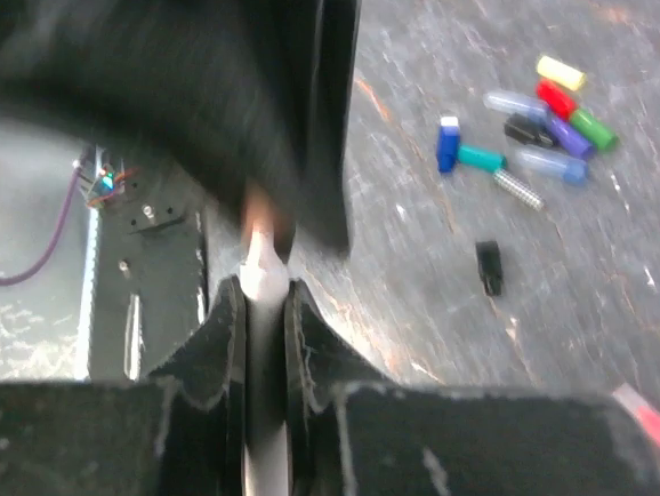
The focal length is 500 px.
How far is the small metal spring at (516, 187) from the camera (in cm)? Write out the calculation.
Real size ≈ 3.7 cm
Opposite edges: (494, 172), (543, 206)
Apparent size = √((543 − 494)² + (206 − 172)²) = 60 px
Distance from the camera = focal length × real size / apparent size = 500 × 3.7 / 60 = 30.8 cm
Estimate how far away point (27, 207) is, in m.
0.538
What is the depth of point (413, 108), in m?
0.382
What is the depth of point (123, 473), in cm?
3.1
